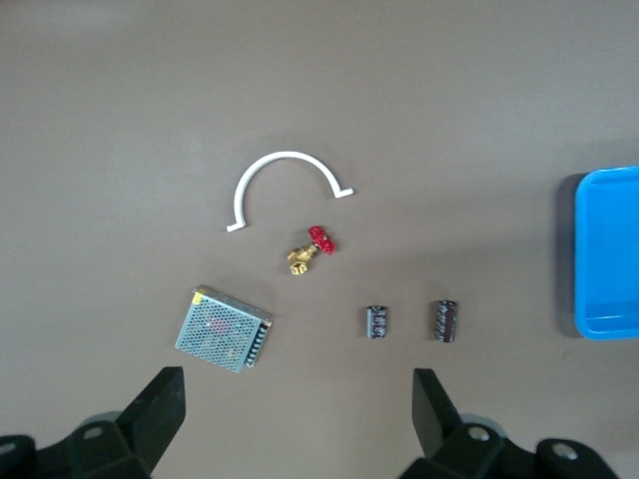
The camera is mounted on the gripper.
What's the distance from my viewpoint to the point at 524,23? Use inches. 22 inches
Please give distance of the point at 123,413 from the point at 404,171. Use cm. 54 centimetres
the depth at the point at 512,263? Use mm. 615 millimetres
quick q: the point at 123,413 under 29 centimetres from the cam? Yep
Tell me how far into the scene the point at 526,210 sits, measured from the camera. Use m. 0.60 metres
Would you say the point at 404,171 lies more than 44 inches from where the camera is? Nope
